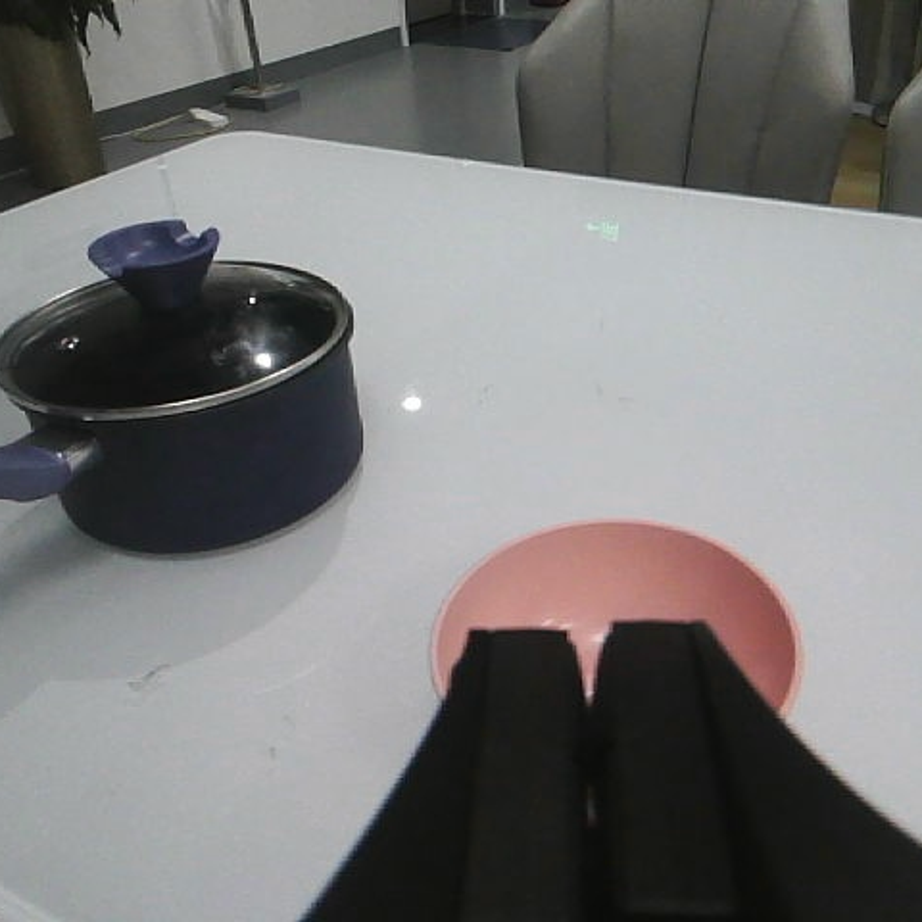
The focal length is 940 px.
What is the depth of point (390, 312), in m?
0.71
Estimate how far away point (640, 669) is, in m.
0.10
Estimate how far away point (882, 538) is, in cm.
47.9
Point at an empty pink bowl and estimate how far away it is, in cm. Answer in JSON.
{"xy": [621, 598], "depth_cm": 40.4}
